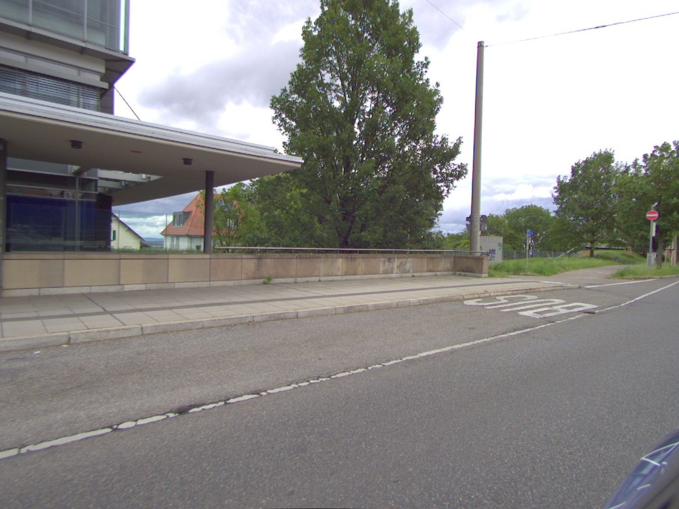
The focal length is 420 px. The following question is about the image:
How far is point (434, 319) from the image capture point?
8.85 meters

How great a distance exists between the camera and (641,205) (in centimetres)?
3276

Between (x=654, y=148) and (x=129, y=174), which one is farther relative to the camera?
(x=654, y=148)

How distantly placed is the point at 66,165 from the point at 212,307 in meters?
8.18

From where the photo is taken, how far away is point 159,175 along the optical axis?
43.5 feet

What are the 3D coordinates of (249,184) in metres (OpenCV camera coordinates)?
(-4.48, -3.35, 20.66)

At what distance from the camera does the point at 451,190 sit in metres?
21.3

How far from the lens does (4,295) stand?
8.50 metres

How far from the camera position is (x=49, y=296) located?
28.4 feet

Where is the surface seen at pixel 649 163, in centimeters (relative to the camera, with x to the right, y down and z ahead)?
(2274, -643, 3221)

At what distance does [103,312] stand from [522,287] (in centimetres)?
1254

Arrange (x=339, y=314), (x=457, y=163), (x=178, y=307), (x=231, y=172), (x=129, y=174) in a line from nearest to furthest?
(x=178, y=307) → (x=339, y=314) → (x=231, y=172) → (x=129, y=174) → (x=457, y=163)

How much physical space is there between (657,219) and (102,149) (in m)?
34.1

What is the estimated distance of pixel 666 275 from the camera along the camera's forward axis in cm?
2644

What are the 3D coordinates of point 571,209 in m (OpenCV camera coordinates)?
(30.90, -5.83, 58.12)

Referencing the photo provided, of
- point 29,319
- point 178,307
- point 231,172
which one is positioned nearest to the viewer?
point 29,319

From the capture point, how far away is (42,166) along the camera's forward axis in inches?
474

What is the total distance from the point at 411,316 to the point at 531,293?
6872 mm

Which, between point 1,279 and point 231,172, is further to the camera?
point 231,172

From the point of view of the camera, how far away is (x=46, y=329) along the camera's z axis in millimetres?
5888

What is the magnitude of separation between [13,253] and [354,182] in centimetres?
1231

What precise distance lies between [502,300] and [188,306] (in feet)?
27.8

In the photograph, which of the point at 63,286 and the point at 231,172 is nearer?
the point at 63,286
